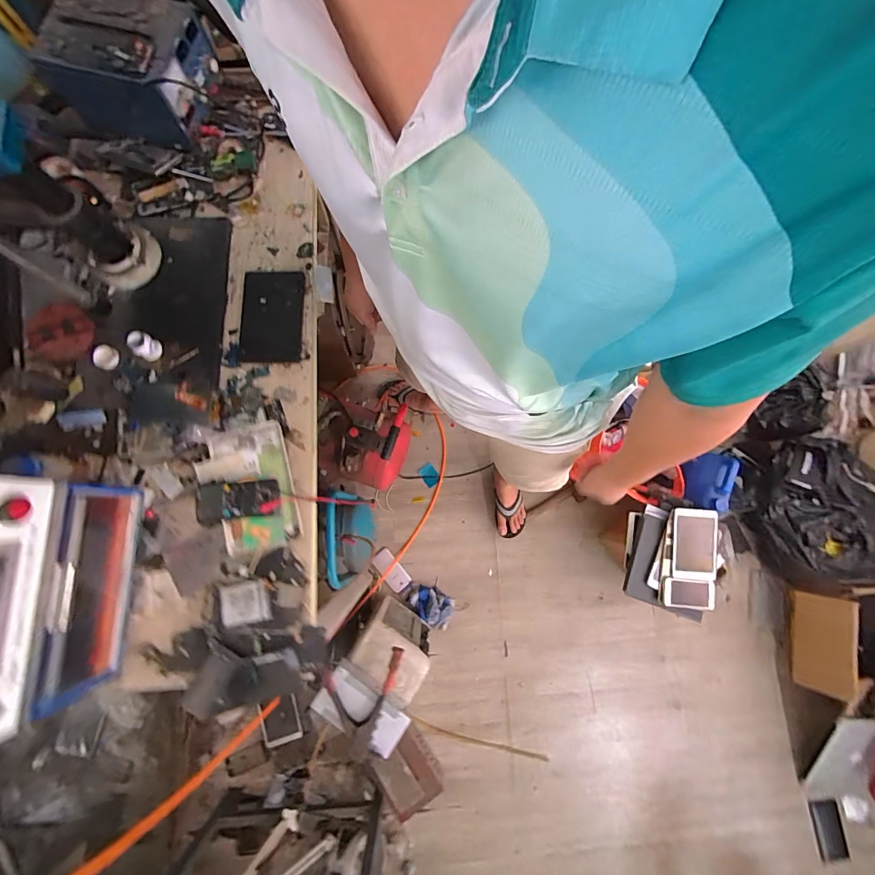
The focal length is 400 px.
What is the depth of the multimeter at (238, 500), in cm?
65.4
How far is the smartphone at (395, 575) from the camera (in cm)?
137.2
